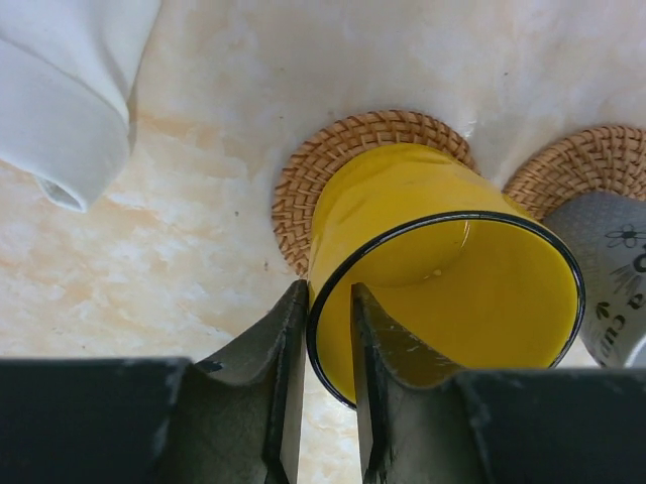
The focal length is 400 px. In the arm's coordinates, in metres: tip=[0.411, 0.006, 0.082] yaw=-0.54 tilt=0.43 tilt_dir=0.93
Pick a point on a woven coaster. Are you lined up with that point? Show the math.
Woven coaster: pixel (359, 133)
Going straight down, the gripper lands at: (325, 226)
Gap right in the picture ~ 0.016 m
Gap up in the picture ~ 0.049 m
Picture right, in the arm's axes = (cos(yaw), sin(yaw)) = (cos(-0.54), sin(-0.54)) = (0.858, -0.514)
Picture up, in the arm's axes = (-sin(yaw), cos(yaw)) = (0.514, 0.858)
Move = gap right * picture right + gap up * picture up = 0.016 * (0.858, -0.514) + 0.049 * (0.514, 0.858) = (0.039, 0.034) m
New position = tip + move = (0.411, 0.006) + (0.039, 0.034) = (0.450, 0.040) m
Distance to move = sqrt(0.039**2 + 0.034**2) = 0.052 m
Lined up (within 0.02 m)? 0.052 >= 0.02, so no
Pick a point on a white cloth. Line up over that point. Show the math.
White cloth: pixel (71, 52)
Going straight down, the gripper lands at: (325, 226)
Gap right in the picture ~ -0.094 m
Gap up in the picture ~ 0.083 m
Picture right, in the arm's axes = (cos(yaw), sin(yaw)) = (cos(-0.54), sin(-0.54)) = (0.858, -0.514)
Picture up, in the arm's axes = (-sin(yaw), cos(yaw)) = (0.514, 0.858)
Move = gap right * picture right + gap up * picture up = -0.094 * (0.858, -0.514) + 0.083 * (0.514, 0.858) = (-0.038, 0.120) m
New position = tip + move = (0.411, 0.006) + (-0.038, 0.120) = (0.373, 0.126) m
Distance to move = sqrt((-0.038)**2 + 0.120**2) = 0.126 m
Lined up already (within 0.02 m)? 0.126 >= 0.02, so no
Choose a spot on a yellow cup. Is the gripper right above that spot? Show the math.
Yellow cup: pixel (456, 262)
Going straight down, the gripper lands at: (325, 226)
Gap right in the picture ~ 0.064 m
Gap up in the picture ~ -0.011 m
Picture right, in the arm's axes = (cos(yaw), sin(yaw)) = (cos(-0.54), sin(-0.54)) = (0.858, -0.514)
Picture up, in the arm's axes = (-sin(yaw), cos(yaw)) = (0.514, 0.858)
Move = gap right * picture right + gap up * picture up = 0.064 * (0.858, -0.514) + (-0.011) * (0.514, 0.858) = (0.049, -0.042) m
New position = tip + move = (0.411, 0.006) + (0.049, -0.042) = (0.460, -0.036) m
Distance to move = sqrt(0.049**2 + (-0.042)**2) = 0.065 m
Lined up (within 0.02 m)? 0.065 >= 0.02, so no
